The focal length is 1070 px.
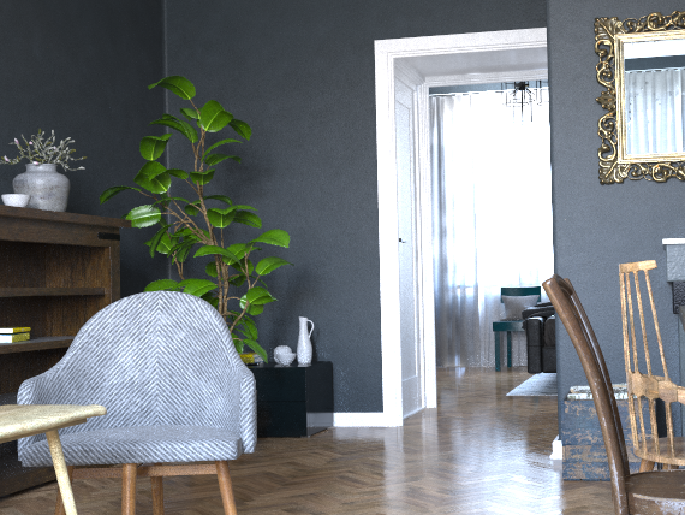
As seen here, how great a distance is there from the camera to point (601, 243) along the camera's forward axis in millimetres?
4827

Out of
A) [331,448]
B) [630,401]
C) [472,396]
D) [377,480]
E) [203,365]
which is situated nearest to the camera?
[630,401]

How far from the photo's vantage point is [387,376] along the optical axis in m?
6.25

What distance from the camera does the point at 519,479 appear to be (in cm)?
435

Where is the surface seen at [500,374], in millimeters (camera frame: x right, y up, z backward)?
(1440, -1069, -9631)

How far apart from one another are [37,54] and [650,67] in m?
2.99

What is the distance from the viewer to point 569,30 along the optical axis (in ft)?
16.1

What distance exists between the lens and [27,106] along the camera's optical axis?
5353 millimetres

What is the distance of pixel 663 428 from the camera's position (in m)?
4.73

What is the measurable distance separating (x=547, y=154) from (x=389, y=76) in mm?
4621

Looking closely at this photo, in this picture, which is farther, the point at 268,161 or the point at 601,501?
the point at 268,161

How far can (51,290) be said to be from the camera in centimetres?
478

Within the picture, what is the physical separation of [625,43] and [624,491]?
3.27 metres

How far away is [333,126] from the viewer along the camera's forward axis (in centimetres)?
643

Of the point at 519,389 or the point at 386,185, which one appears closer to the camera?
the point at 386,185

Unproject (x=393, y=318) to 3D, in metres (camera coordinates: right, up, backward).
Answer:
(0.30, -0.36, -6.25)

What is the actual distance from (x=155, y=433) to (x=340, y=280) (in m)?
3.43

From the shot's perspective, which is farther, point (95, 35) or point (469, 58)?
point (469, 58)

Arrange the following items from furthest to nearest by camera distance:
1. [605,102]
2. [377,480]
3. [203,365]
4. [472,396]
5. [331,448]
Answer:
1. [472,396]
2. [331,448]
3. [605,102]
4. [377,480]
5. [203,365]

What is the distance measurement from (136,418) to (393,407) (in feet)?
10.3

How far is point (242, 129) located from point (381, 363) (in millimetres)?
1635

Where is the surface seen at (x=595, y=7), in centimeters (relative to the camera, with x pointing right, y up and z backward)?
(117, 116, -486)

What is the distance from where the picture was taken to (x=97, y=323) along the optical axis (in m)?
3.26
